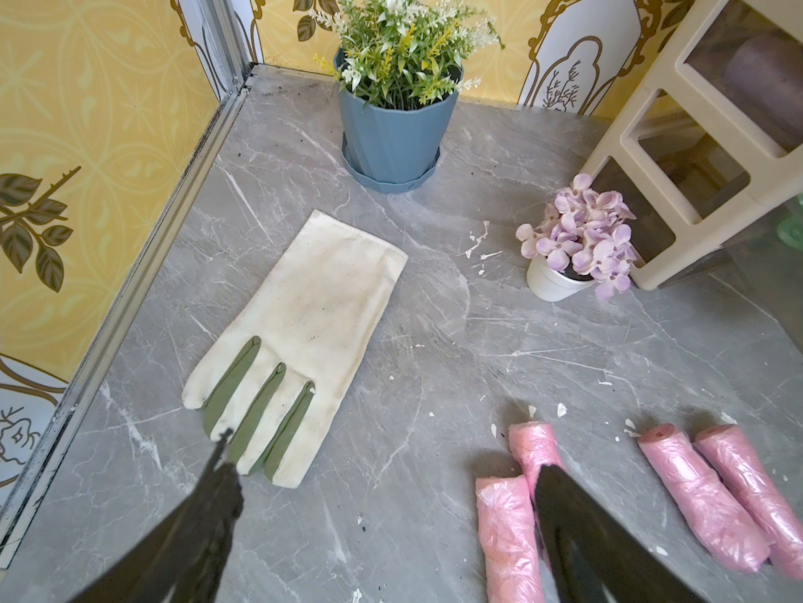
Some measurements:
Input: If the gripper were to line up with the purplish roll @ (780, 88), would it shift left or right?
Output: Right
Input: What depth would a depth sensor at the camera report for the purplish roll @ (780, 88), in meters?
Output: 0.251 metres
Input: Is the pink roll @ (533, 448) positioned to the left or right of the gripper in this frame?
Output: Right
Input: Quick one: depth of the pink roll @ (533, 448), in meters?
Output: 0.280 metres
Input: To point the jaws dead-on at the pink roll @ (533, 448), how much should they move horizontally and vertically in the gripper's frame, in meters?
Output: 0.124 metres right / 0.147 metres down
